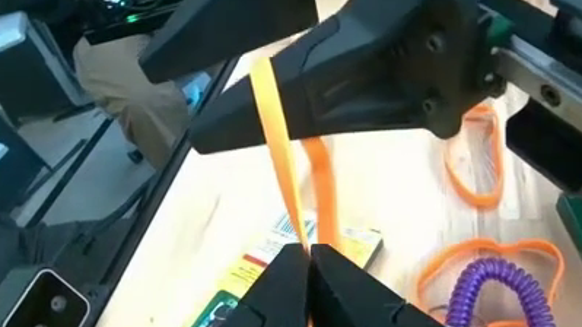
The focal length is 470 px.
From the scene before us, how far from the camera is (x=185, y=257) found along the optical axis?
0.995 feet

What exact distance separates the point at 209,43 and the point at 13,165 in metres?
2.23

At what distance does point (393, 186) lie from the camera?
0.951 feet

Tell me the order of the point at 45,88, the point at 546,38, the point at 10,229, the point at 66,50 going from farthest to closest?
the point at 45,88 > the point at 66,50 > the point at 10,229 > the point at 546,38

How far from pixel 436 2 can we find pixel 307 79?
38 mm

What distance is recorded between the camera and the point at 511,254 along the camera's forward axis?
0.23 meters

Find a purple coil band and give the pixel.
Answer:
(495, 298)

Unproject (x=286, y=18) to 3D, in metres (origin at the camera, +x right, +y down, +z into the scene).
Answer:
(-0.002, -0.056, 0.183)

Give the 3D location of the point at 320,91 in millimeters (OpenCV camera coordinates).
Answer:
(8, -21, 138)

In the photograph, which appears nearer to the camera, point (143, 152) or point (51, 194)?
point (143, 152)

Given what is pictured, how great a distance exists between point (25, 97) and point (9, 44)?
4.790ft

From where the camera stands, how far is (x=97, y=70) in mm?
1094

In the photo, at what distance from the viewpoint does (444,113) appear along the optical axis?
146 mm

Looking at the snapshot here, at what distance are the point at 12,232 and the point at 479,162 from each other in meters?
0.67

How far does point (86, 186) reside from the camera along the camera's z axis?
1881 mm

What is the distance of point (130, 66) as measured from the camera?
108.2 cm

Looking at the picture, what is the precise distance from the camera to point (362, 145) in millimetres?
327

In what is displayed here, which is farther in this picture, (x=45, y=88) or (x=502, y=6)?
(x=45, y=88)
